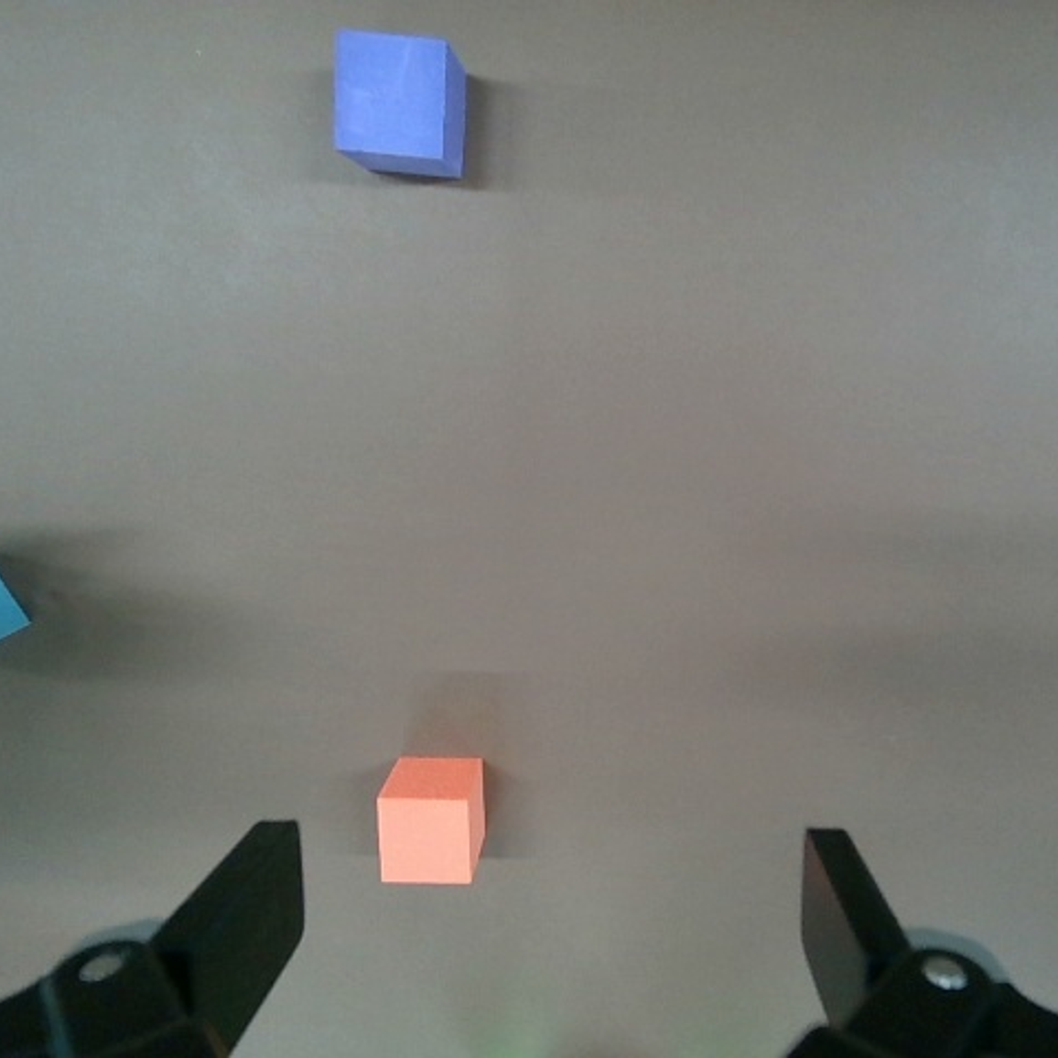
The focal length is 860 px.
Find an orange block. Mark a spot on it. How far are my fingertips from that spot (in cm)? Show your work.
Where the fingertips would meet: at (560, 842), depth ≈ 16.4 cm
Orange block: at (428, 818), depth ≈ 55.6 cm
Forward = object depth - fingertip depth = 55.6 - 16.4 = 39.2 cm
Right of the fingertips ≈ -11.2 cm
Down from the fingertips ≈ 12.8 cm
Total distance = √(forward² + right² + down²) = √(39.2² + (-11.2)² + 12.8²) = 42.7 cm
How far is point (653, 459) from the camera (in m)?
0.559
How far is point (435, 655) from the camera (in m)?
0.590
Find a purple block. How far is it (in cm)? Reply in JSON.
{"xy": [397, 100], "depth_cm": 45.3}
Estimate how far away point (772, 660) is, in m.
0.590
